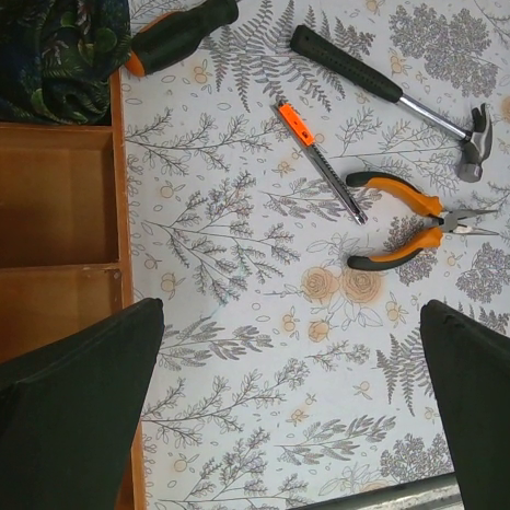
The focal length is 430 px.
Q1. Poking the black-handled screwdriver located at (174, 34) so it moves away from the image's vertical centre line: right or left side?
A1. right

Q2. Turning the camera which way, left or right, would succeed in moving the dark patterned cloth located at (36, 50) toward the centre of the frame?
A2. left

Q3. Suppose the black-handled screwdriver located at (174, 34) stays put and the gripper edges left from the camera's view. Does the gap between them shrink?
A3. yes

